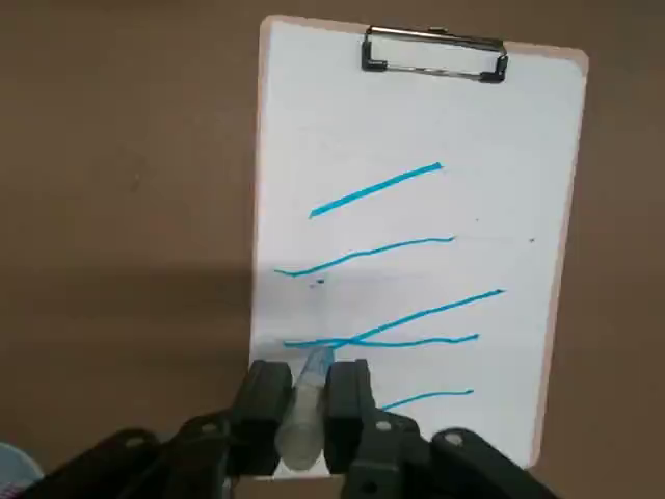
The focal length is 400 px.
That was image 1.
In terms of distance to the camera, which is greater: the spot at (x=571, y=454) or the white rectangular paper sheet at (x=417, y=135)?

Looks like the spot at (x=571, y=454).

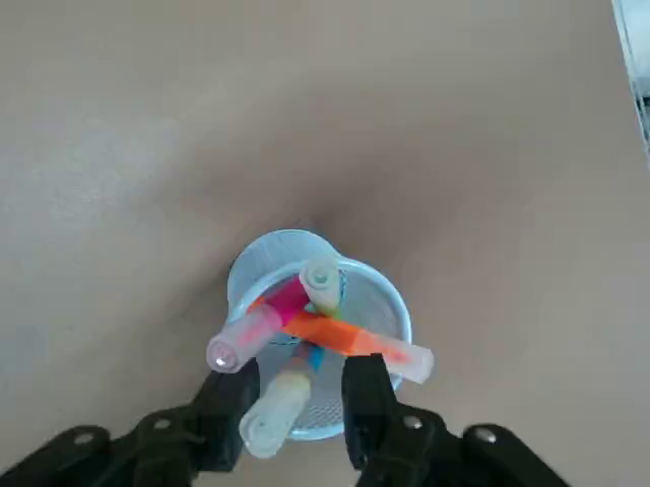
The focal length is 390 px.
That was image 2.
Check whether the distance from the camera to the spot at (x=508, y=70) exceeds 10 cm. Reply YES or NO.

YES

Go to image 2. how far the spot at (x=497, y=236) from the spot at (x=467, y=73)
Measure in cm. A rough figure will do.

Close to 12 cm.

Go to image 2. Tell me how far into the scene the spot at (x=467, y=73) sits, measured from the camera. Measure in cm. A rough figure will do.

Close to 27 cm.

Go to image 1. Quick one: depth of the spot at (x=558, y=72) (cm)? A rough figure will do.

That's 27 cm.

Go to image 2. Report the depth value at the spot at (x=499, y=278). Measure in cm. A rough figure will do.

31 cm from the camera.

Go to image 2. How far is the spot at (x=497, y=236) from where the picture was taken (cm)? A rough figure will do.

It's about 30 cm away.

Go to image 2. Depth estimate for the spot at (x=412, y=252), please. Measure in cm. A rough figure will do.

Estimated at 28 cm.

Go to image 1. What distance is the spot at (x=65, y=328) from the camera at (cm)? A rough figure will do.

The spot at (x=65, y=328) sits about 25 cm away.

